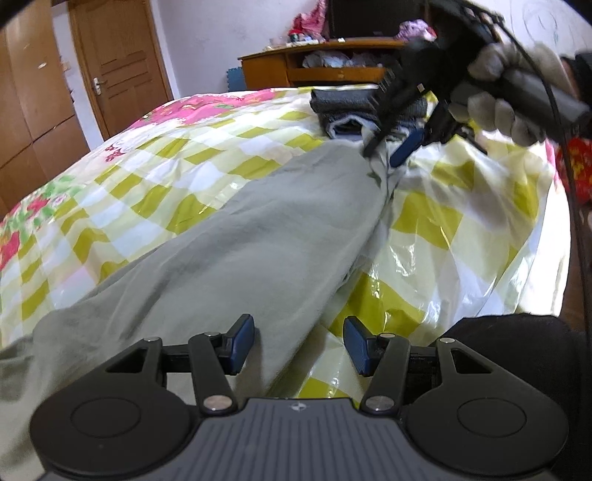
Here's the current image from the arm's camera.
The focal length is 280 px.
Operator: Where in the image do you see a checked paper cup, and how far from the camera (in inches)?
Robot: I can't see the checked paper cup here.
Operator: Where in the image can you see the long grey-green cotton pants?
Robot: (237,237)
Operator: How far into the scene is the glossy yellow-checked bedcover at (463,229), counting from the camera? Reply in plain English.
Robot: From where the picture was taken, the glossy yellow-checked bedcover at (463,229) is about 8.6 inches away.
